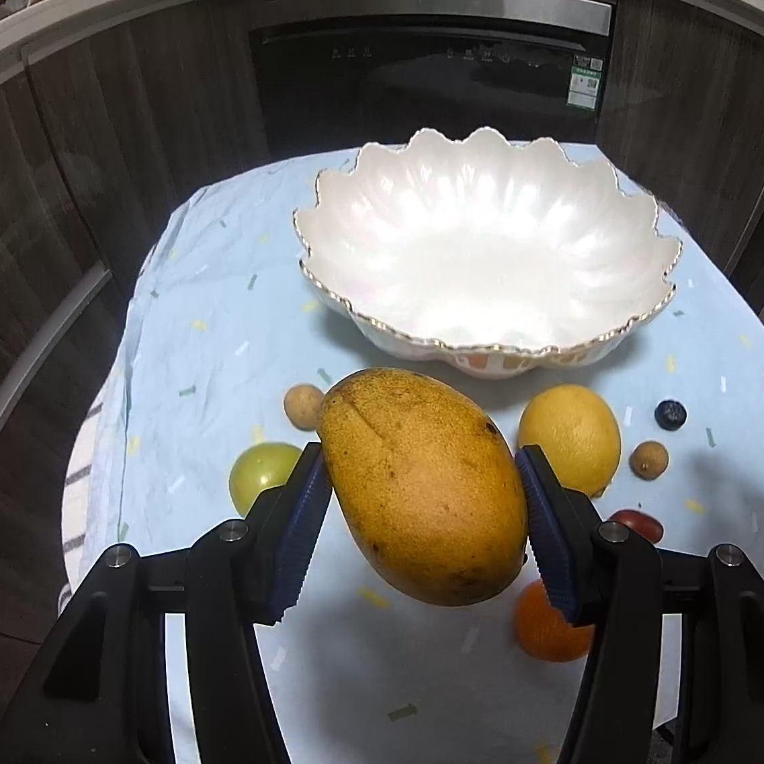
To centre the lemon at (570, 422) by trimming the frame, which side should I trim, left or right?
left
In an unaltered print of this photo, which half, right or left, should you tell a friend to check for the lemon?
right
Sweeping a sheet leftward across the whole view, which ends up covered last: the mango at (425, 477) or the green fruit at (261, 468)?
the green fruit
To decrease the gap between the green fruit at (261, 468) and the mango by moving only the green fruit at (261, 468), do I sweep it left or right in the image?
right
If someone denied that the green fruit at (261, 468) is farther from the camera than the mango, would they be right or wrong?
wrong
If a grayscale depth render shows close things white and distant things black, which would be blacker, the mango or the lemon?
the lemon
